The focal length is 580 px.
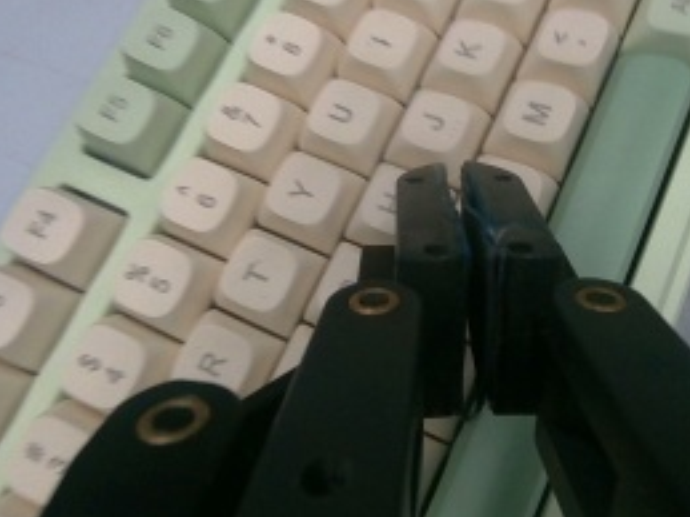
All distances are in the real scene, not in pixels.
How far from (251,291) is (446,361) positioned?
0.047m

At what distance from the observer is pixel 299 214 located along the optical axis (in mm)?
119

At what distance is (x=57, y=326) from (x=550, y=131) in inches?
4.26

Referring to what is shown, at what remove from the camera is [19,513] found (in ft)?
0.374

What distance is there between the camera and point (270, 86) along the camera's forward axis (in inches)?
5.04

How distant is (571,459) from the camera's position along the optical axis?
0.071m

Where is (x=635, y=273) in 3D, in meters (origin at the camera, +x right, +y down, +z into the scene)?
(0.056, 0.003, 0.105)

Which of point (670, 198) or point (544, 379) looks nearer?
point (544, 379)

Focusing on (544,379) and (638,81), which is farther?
(638,81)

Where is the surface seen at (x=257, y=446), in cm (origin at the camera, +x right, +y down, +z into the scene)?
(-1.0, 2.1, 6.7)

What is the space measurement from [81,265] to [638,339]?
11.0 cm

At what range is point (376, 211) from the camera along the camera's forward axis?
11.5 centimetres

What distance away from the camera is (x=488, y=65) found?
11.8cm

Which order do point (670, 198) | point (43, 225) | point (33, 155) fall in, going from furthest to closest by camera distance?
1. point (33, 155)
2. point (43, 225)
3. point (670, 198)

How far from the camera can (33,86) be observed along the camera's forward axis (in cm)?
19.6

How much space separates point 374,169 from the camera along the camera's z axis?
12.2 cm

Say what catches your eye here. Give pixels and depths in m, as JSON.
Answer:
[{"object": "green space bar", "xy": [619, 145], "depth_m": 0.107}]

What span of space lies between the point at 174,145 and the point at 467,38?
0.227 ft
